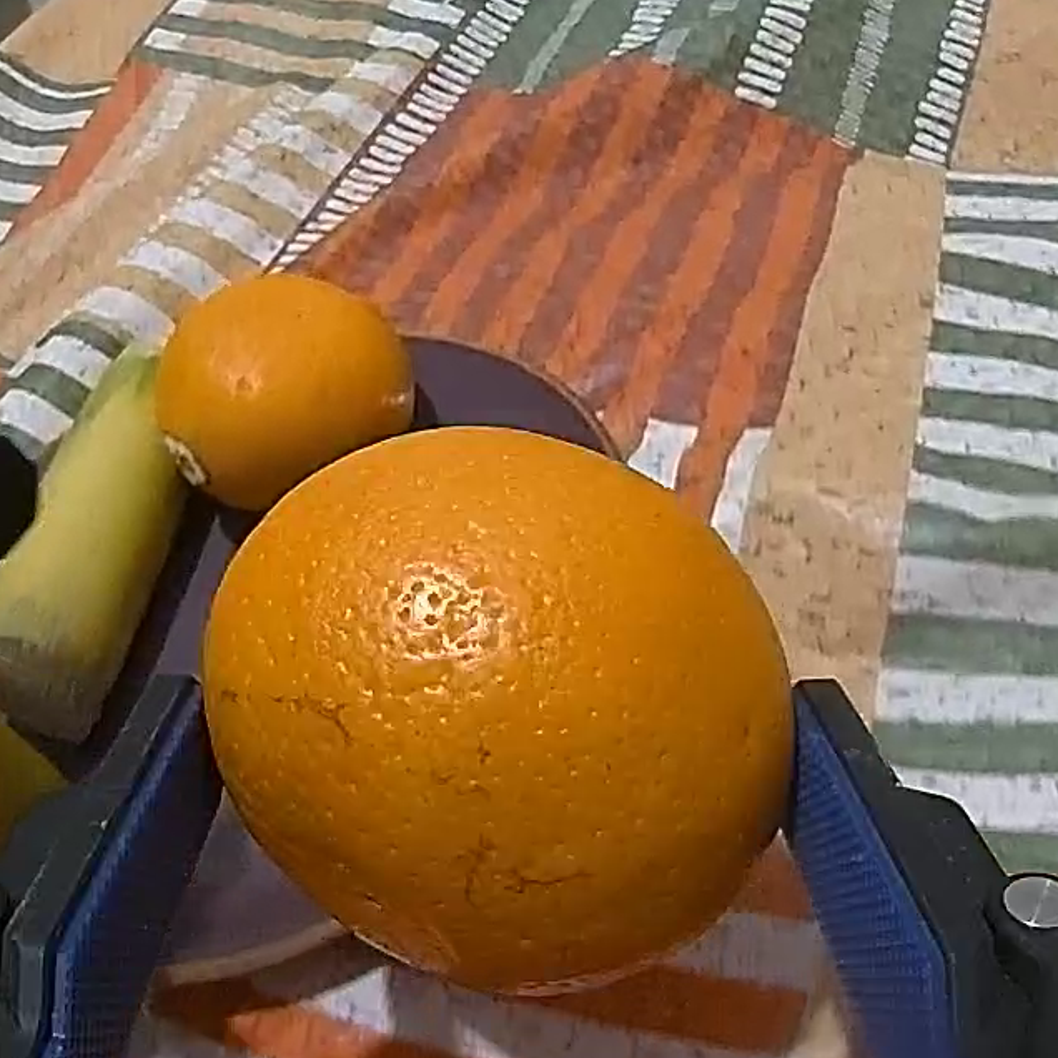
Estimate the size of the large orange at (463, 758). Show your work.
Actual size ≈ 5.5 cm
Edges: (357, 930), (641, 475)
Size in pixels = √((641 − 357)² + (930 − 475)²) = 536 px
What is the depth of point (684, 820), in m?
0.088
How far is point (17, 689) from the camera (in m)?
0.202
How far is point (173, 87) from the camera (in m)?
0.466
